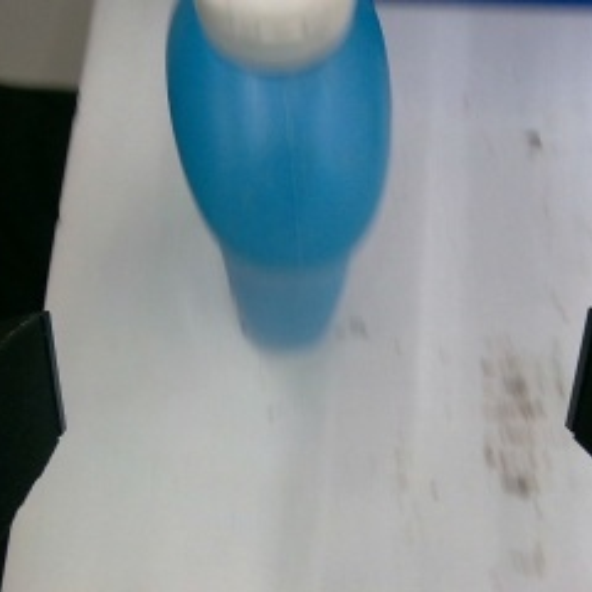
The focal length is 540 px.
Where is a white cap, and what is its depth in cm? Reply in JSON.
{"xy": [272, 33], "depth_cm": 10.2}
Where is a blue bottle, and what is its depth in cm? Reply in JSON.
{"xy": [279, 112], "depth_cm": 11.3}
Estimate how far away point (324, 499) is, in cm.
24.9
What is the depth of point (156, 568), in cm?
24.5
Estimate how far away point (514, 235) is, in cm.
27.8
